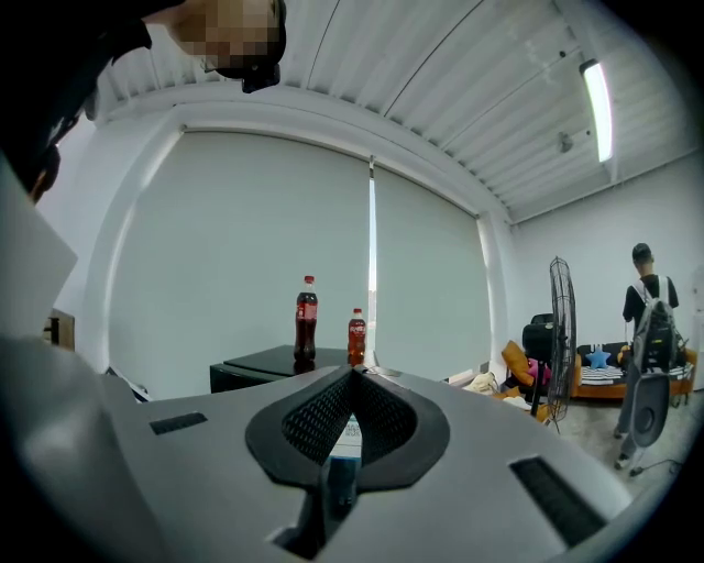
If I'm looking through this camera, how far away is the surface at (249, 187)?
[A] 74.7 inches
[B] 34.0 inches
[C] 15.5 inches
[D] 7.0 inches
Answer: B
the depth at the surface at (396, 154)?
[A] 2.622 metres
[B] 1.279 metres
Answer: B
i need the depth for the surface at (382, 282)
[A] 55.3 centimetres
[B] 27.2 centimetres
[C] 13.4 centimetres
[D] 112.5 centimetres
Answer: D
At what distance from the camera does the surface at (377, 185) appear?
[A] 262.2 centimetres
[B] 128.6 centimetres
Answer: B
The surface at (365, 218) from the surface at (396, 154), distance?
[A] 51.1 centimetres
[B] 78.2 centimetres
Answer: B
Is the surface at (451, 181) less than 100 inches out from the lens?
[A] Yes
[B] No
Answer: A
